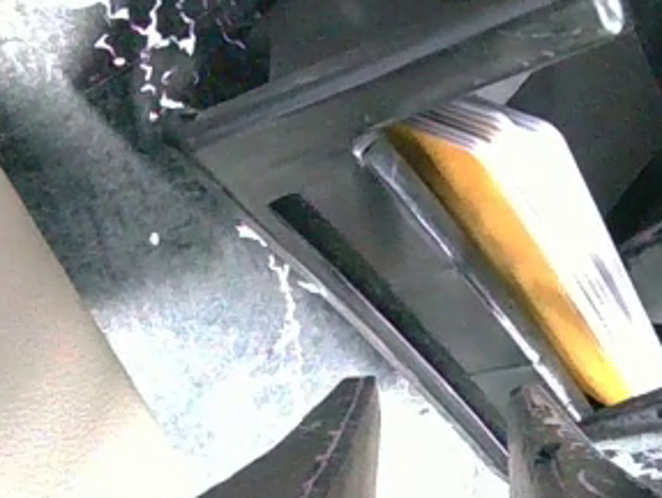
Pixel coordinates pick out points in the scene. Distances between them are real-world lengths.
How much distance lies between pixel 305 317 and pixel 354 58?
0.274 feet

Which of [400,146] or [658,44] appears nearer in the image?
[400,146]

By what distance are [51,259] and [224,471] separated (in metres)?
0.066

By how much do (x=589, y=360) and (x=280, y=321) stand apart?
0.218 feet

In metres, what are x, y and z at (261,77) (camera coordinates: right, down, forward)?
(-0.012, -0.031, 0.167)

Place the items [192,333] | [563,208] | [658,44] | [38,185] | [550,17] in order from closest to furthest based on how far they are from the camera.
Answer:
[550,17], [563,208], [38,185], [192,333], [658,44]

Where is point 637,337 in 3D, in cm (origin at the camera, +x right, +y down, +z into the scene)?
(5.3, 1.5, 15.0)

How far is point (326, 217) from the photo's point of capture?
136mm

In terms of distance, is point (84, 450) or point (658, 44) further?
point (658, 44)

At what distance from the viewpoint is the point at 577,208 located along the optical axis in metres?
0.129

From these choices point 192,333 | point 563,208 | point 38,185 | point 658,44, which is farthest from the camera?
point 658,44

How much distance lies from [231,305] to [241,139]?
58 millimetres

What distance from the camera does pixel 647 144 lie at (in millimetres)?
225

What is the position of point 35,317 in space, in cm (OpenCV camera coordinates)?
(-4.3, 1.0, 14.0)

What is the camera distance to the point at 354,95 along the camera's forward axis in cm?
11.6

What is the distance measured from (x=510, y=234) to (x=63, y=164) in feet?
0.243

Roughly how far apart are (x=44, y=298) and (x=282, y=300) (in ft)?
0.178

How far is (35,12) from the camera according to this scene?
144 millimetres

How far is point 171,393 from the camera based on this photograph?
17.7 centimetres

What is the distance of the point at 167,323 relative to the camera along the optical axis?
0.564ft

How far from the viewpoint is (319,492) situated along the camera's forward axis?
94 mm

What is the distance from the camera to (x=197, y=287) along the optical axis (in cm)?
17.3

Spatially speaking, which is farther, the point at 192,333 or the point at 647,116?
the point at 647,116
